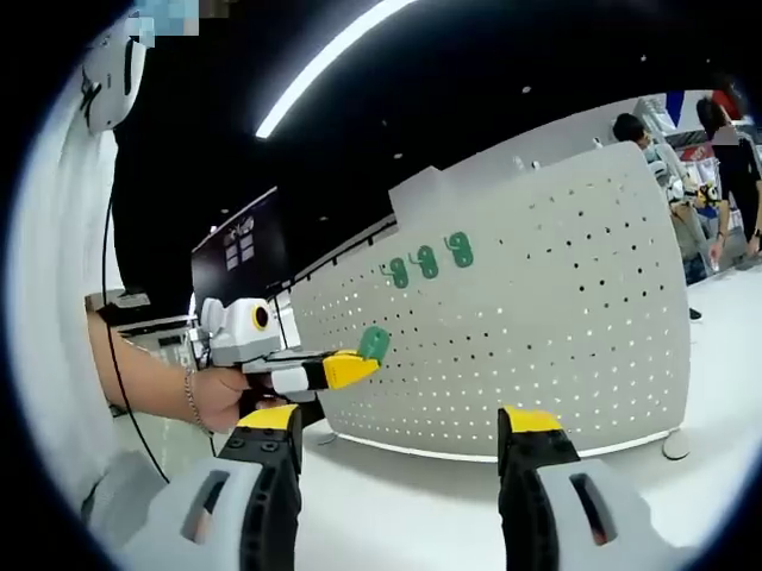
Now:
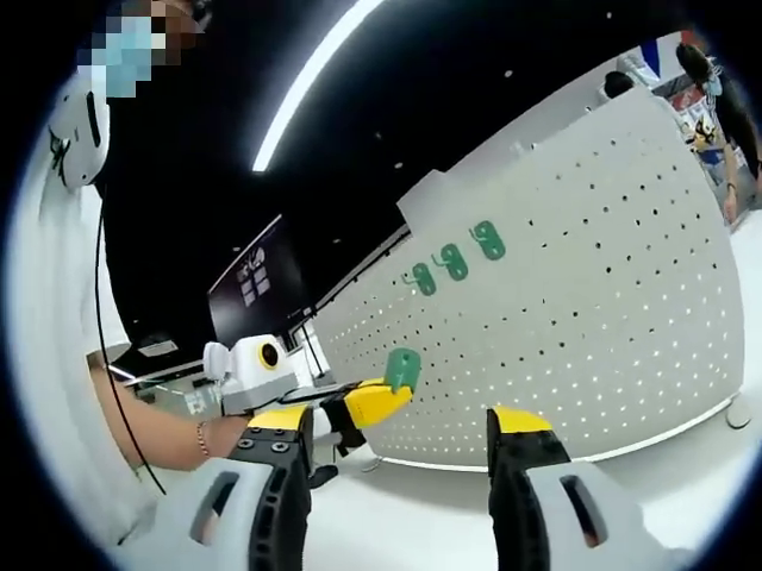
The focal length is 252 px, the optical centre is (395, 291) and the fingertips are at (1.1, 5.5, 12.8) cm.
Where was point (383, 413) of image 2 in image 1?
[352, 378]
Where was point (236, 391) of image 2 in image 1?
[227, 345]
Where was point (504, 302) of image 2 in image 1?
[467, 304]
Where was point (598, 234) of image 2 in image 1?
[559, 263]
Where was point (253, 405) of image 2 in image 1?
[241, 359]
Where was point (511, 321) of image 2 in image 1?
[470, 322]
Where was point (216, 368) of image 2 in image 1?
[213, 321]
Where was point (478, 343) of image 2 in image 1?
[438, 336]
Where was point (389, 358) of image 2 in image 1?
[363, 333]
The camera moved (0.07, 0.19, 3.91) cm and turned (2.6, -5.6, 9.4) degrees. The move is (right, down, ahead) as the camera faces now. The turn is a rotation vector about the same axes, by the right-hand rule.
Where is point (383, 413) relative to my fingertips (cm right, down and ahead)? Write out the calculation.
In image 1: (352, 378)
Lens distortion: too large to triangulate
Depth by eye ~ 16.8 cm
Right of the camera ~ -0.8 cm
Down from the camera ~ 8.9 cm
Offset = (right, down, depth) - fingertips = (-0.8, 8.9, 16.8) - (1.1, 5.5, 12.8) = (-1.9, 3.4, 4.0) cm
Between the fingers? no
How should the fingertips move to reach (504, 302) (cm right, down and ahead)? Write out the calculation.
In image 1: (467, 304)
Lens distortion: small
With the camera's turn undone = (467, 304) rotated by (-2.6, 5.6, -9.4) degrees = (497, 302)
Disparity in x = 497 - 504 = -7 px, too small to triangulate
Depth by eye ~ 26.1 cm
Right of the camera ~ 12.1 cm
Down from the camera ~ 1.2 cm
Offset = (right, down, depth) - fingertips = (12.1, 1.2, 26.1) - (1.1, 5.5, 12.8) = (11.0, -4.3, 13.3) cm
Between the fingers? no
